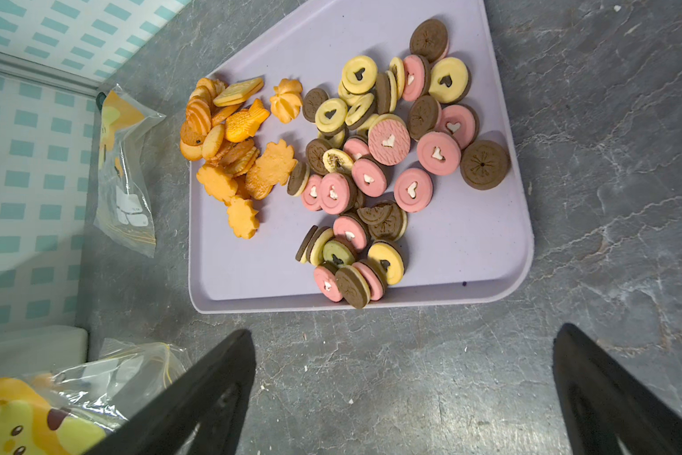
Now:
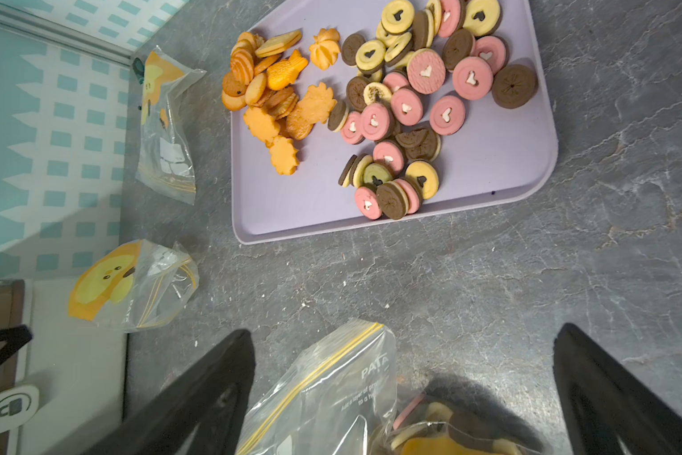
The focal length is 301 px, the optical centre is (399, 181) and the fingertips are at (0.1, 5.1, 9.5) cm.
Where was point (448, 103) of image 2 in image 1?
[413, 177]
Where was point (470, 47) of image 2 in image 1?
[435, 117]
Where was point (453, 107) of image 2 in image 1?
[418, 181]
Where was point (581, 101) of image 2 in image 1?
[559, 186]
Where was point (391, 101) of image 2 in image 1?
[352, 170]
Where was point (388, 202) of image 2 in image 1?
[347, 290]
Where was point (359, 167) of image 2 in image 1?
[318, 243]
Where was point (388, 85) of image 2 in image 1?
[349, 152]
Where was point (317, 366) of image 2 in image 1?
out of view
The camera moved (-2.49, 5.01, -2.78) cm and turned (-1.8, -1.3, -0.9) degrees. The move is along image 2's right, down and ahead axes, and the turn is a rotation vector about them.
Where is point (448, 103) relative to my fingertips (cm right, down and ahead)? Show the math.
Same point in image 1: (413, 177)
Lens distortion: small, but non-square pixels can throw off triangulation
Depth by eye ≈ 24.7 cm
Right of the camera ≈ 4.1 cm
Down from the camera ≈ -6.0 cm
From the fingertips = (right, down, depth) − fingertips = (4.1, -6.0, 24.7) − (0.1, 5.1, 9.5) = (4.0, -11.1, 15.2) cm
Is that point where the fingertips would close? no
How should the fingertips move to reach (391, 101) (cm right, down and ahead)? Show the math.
Same point in image 1: (352, 170)
Lens distortion: small, but non-square pixels can throw off triangulation
Depth by eye ≈ 26.5 cm
Right of the camera ≈ -0.6 cm
Down from the camera ≈ -6.6 cm
From the fingertips = (right, down, depth) − fingertips = (-0.6, -6.6, 26.5) − (0.1, 5.1, 9.5) = (-0.7, -11.7, 17.0) cm
Is that point where the fingertips would close? no
